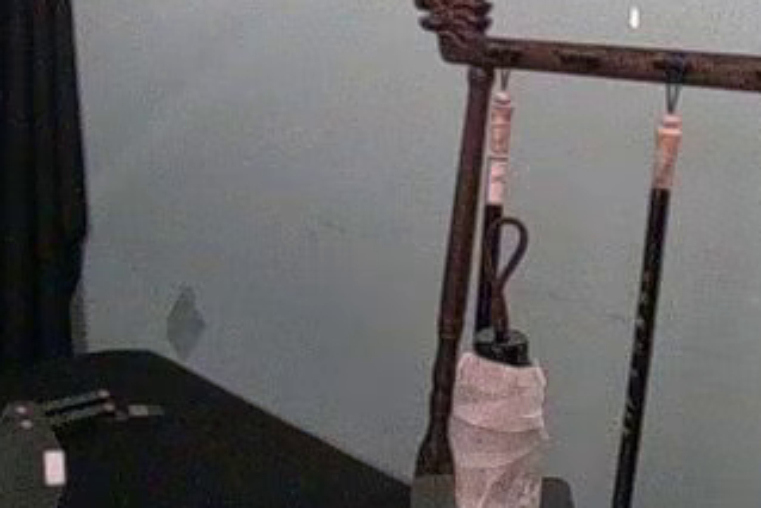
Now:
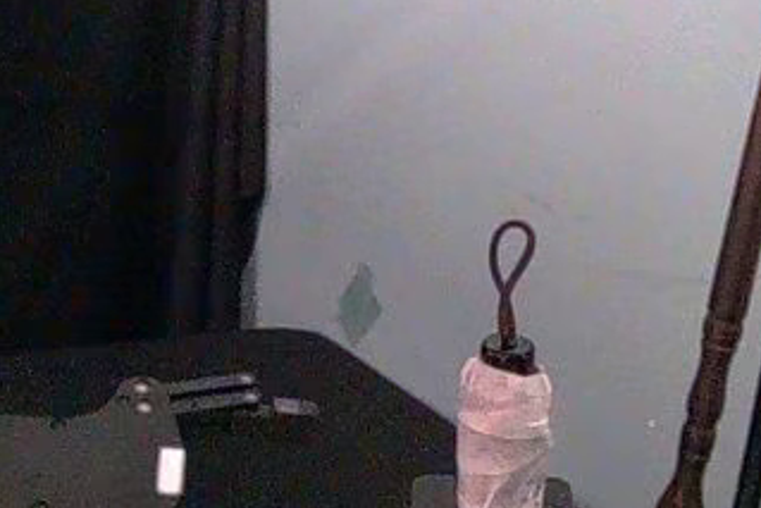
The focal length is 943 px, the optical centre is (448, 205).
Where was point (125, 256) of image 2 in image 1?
out of view
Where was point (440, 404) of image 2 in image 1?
[263, 399]
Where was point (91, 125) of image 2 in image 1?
out of view
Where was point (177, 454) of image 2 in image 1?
[58, 455]
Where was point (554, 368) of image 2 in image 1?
[356, 360]
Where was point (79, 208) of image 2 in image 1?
out of view
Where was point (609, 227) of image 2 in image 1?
[390, 243]
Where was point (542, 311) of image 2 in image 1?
[343, 314]
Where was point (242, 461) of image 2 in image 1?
[93, 469]
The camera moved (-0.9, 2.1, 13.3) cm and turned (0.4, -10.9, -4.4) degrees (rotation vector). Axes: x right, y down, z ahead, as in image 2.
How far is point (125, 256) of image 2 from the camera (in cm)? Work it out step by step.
Same point in image 1: out of view, so can't triangulate
Depth by eye ≈ 94.7 cm
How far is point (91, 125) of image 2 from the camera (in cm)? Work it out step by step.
Same point in image 1: out of view, so can't triangulate
Depth by eye ≈ 89.7 cm
